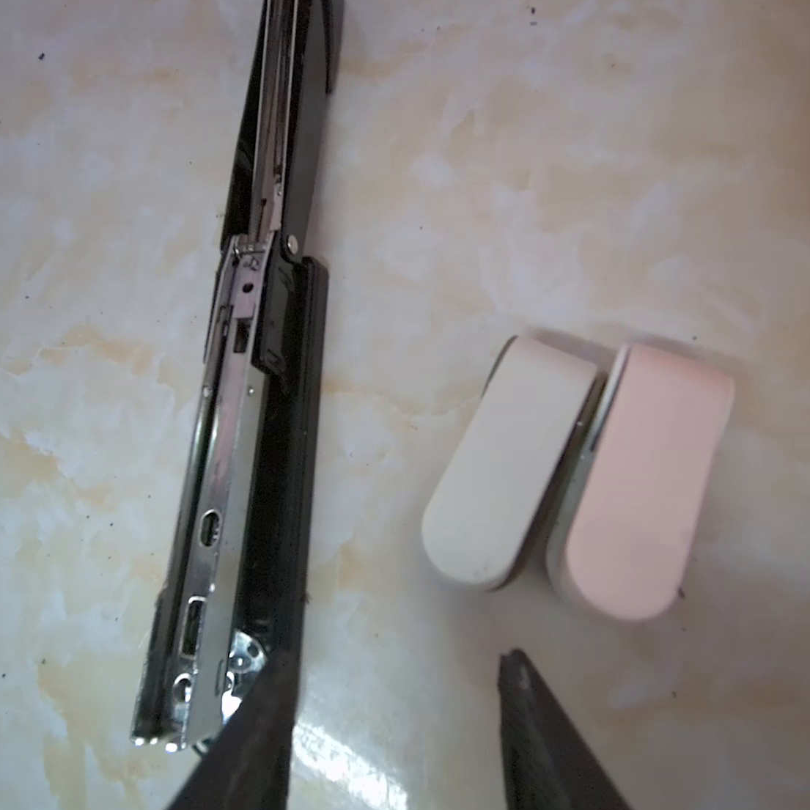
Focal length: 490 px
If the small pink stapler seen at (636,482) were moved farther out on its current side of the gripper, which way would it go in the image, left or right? right
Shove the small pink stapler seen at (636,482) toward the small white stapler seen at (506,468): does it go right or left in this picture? left
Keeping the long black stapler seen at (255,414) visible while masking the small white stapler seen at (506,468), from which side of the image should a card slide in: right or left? right
